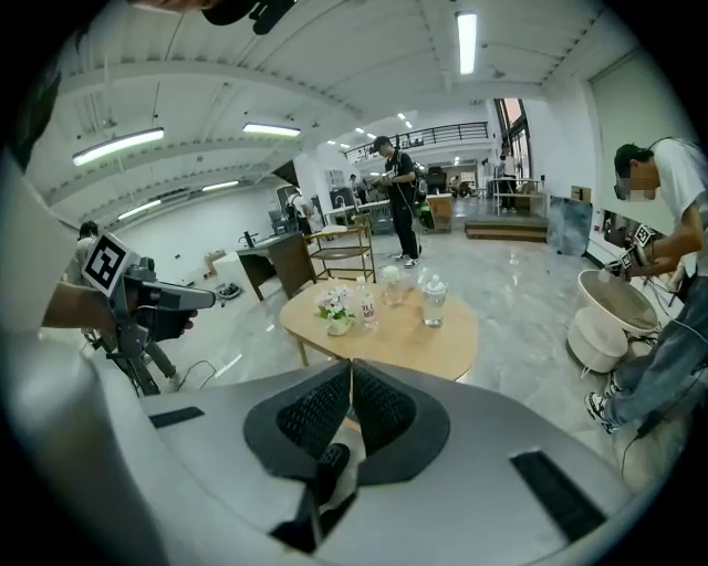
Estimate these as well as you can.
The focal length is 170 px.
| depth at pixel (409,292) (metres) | 0.81 |
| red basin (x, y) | Not in view. |
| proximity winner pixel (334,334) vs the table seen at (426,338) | table seen at (426,338) |
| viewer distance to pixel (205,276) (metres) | 4.68 |
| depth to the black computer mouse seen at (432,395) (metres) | Not found. |
